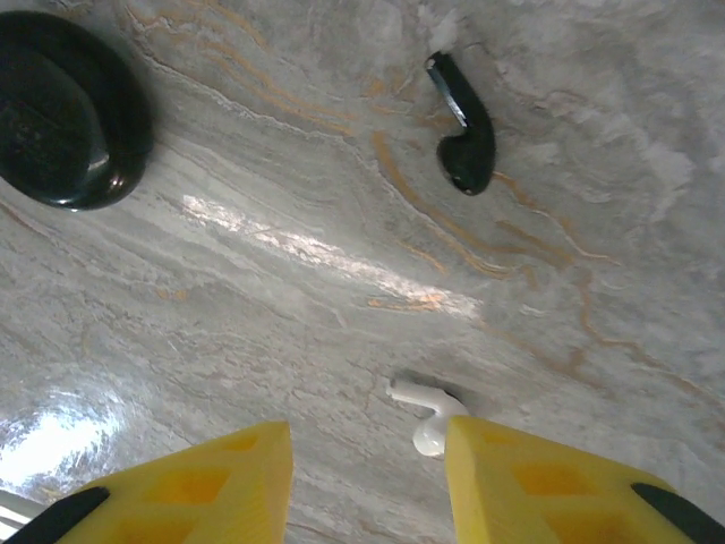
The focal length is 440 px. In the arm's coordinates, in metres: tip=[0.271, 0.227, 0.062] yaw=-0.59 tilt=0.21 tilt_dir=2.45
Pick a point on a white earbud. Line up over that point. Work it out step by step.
White earbud: pixel (428, 436)
Where the gripper would land: (401, 321)
Offset right in the image ≈ 0.010 m
Offset up in the image ≈ -0.047 m
Image right, in the arm's axes = (cos(yaw), sin(yaw)) = (cos(-0.59), sin(-0.59)) = (0.831, -0.556)
Image up, in the arm's axes = (-sin(yaw), cos(yaw)) = (0.556, 0.831)
Move = offset right × image right + offset up × image up = 0.010 × (0.831, -0.556) + (-0.047) × (0.556, 0.831) = (-0.018, -0.045) m
Goal = tip + move = (0.271, 0.227) + (-0.018, -0.045) = (0.253, 0.182) m
Length of the move = √((-0.018)² + (-0.045)²) = 0.048 m
Lined up before the move (within 0.02 m)? 0.048 ≥ 0.02, so no
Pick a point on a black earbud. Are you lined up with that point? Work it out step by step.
Black earbud: pixel (467, 155)
Where the gripper would land: (401, 321)
Offset right in the image ≈ 0.015 m
Offset up in the image ≈ 0.053 m
Image right, in the arm's axes = (cos(yaw), sin(yaw)) = (cos(-0.59), sin(-0.59)) = (0.831, -0.556)
Image up, in the arm's axes = (-sin(yaw), cos(yaw)) = (0.556, 0.831)
Move = offset right × image right + offset up × image up = 0.015 × (0.831, -0.556) + 0.053 × (0.556, 0.831) = (0.042, 0.036) m
Goal = tip + move = (0.271, 0.227) + (0.042, 0.036) = (0.313, 0.263) m
Length of the move = √(0.042² + 0.036²) = 0.055 m
Lined up (within 0.02 m)? 0.055 ≥ 0.02, so no
